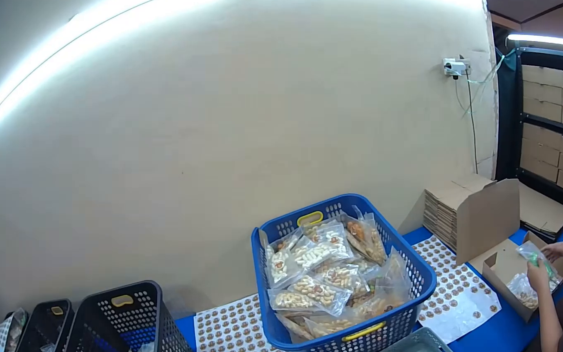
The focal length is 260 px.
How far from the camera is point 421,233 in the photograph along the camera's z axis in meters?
1.103

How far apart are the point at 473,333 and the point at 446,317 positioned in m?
0.123

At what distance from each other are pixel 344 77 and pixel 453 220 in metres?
0.751

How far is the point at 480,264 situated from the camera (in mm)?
768

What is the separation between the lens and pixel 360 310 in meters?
0.636

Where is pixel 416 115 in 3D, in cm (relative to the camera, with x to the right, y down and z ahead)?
(55.0, -26.5, 93.5)

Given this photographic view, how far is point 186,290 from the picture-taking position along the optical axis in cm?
98.5

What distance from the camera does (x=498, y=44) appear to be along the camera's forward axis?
875 mm

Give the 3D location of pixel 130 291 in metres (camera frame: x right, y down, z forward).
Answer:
(-0.539, 0.374, 0.699)

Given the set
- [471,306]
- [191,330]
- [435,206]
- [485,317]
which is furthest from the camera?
[435,206]

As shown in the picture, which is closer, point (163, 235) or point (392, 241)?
point (392, 241)

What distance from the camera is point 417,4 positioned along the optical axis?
0.773 meters

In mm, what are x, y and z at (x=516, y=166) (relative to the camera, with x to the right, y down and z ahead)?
(1596, -118, 1190)

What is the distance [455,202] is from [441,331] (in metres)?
0.581

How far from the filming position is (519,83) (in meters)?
0.945

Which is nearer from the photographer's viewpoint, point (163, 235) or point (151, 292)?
point (151, 292)

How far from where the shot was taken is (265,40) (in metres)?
0.739

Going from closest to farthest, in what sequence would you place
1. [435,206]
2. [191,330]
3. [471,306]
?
[471,306]
[191,330]
[435,206]

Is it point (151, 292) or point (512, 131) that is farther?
point (512, 131)

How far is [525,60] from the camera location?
34.18 inches

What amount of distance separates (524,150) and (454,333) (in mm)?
1379

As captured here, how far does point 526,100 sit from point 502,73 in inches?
10.73

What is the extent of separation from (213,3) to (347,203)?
875mm
